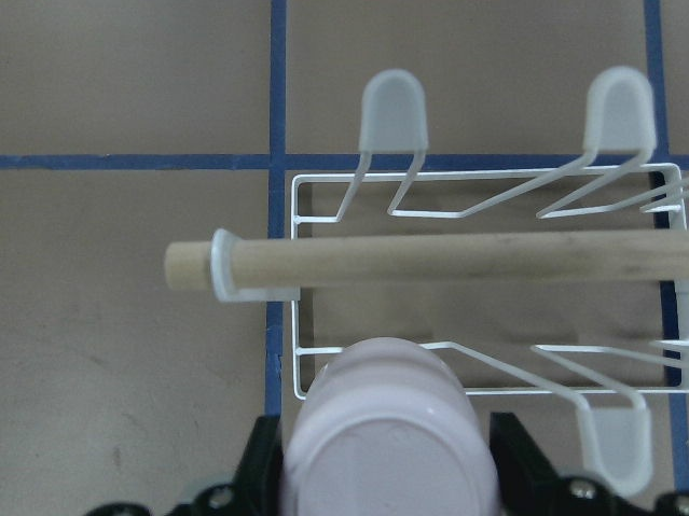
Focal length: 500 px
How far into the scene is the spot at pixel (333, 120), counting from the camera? 12.4 in.
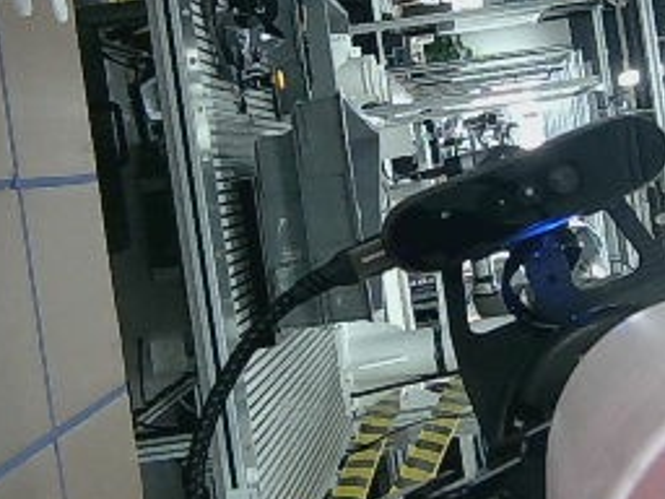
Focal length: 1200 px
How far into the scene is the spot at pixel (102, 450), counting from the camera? 51.7 in.
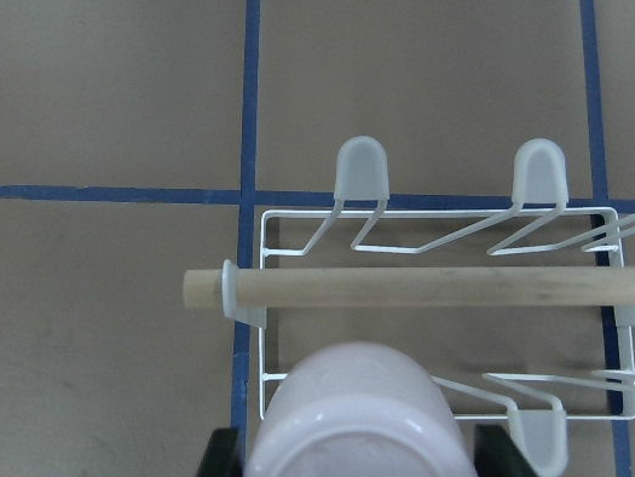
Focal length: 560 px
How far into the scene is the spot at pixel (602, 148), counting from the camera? 15.0 in.
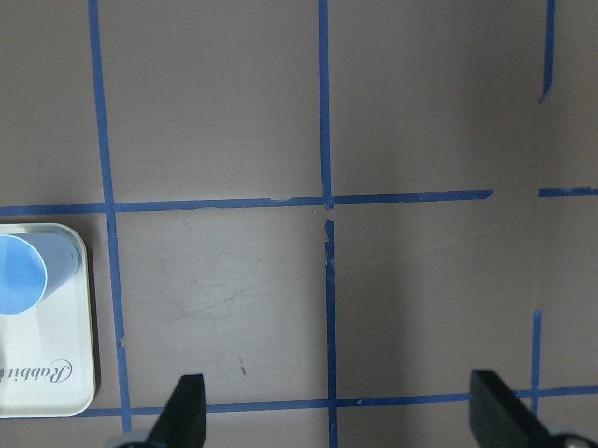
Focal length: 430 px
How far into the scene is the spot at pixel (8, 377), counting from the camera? 19.5 in.
